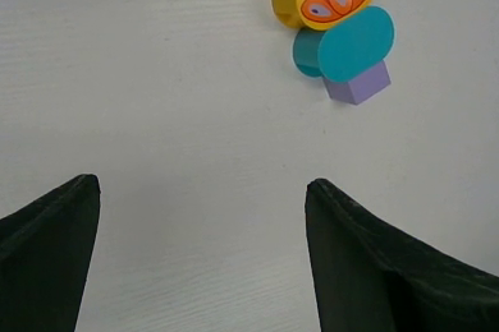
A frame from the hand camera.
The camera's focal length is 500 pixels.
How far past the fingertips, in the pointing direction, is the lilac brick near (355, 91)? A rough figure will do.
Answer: 0.15 metres
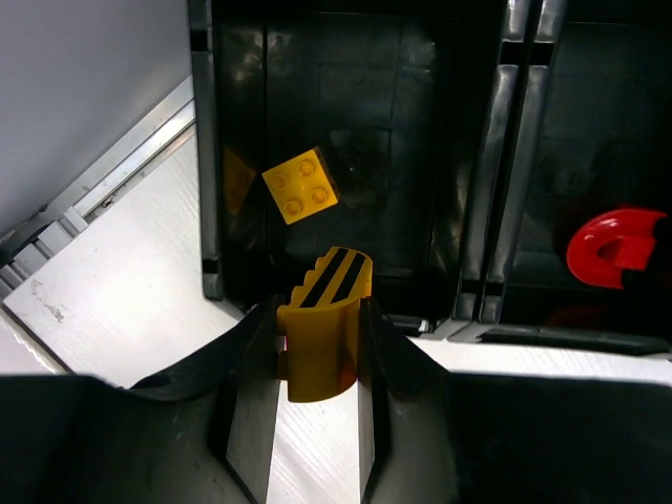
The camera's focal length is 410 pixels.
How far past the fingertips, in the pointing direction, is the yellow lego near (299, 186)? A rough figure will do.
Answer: 0.09 metres
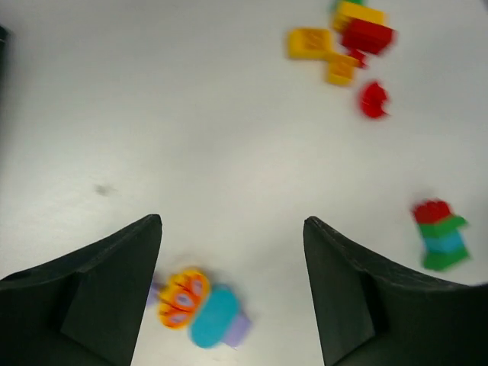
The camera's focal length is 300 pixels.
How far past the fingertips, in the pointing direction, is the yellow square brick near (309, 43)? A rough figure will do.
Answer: 0.29 metres
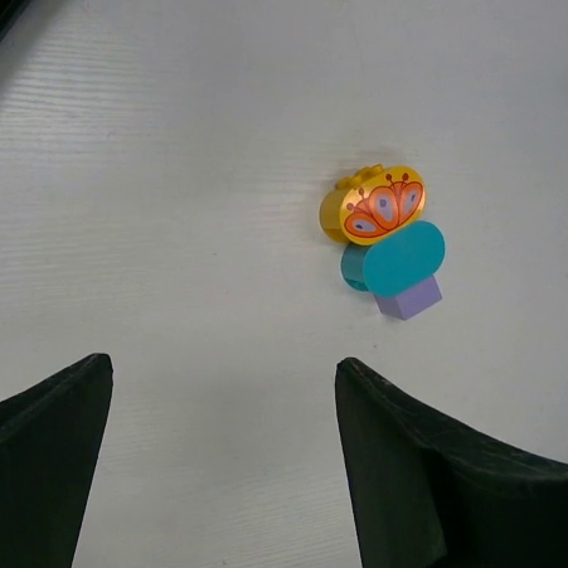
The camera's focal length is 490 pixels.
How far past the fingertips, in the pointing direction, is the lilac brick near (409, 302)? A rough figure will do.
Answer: 0.13 metres
